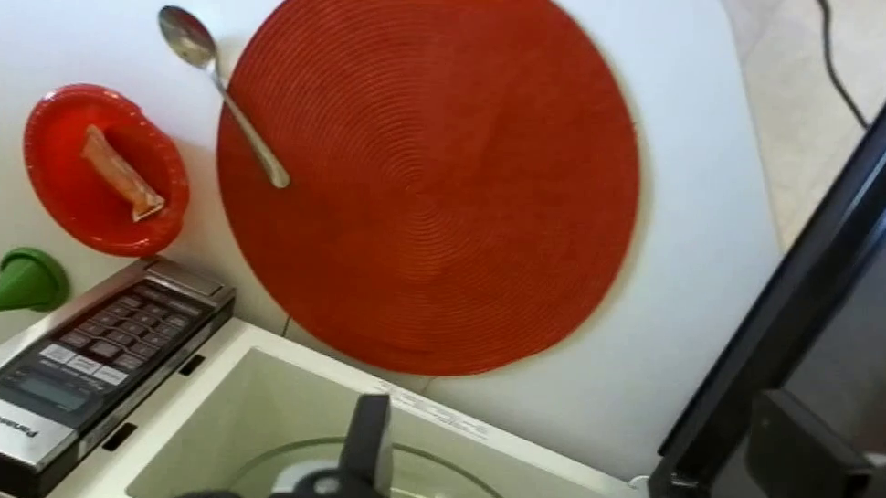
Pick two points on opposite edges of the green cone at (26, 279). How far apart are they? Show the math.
Real size ≈ 6.4 cm
Endpoints: (26, 309), (27, 247)
Size in pixels = √((27 - 26)² + (309 - 247)²) = 62 px
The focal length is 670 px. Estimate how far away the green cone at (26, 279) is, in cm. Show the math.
Distance from the camera = focal length × real size / size in pixels = 670 × 6.4 / 62 = 69.2 cm
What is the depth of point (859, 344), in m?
0.451
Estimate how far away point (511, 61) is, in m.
0.531
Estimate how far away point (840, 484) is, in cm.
12.6
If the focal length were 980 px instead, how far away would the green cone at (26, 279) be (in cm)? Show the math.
Distance from the camera = focal length × real size / size in pixels = 980 × 6.4 / 62 = 101.2 cm
